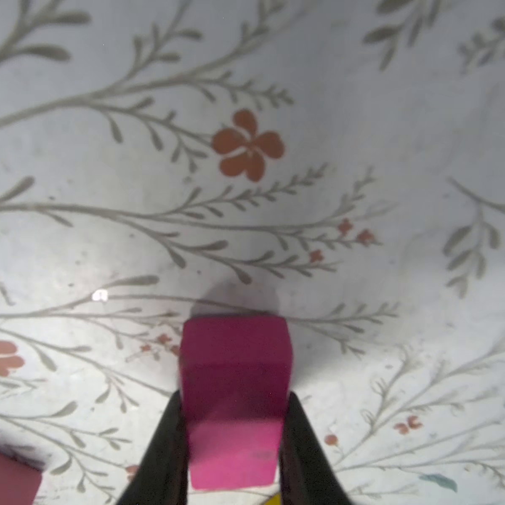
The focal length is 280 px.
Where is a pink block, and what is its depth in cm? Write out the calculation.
Pixel: (234, 349)
Endpoints: (182, 403), (287, 401)
Size in pixels = sqrt((287 - 182)^2 + (403 - 401)^2) = 105 px
Real size ≈ 2.9 cm
Distance = focal length * real size / size in pixels = 280 * 2.9 / 105 = 7.7 cm
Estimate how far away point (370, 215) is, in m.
0.07
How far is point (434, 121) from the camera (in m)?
0.06
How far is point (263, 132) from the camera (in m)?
0.06
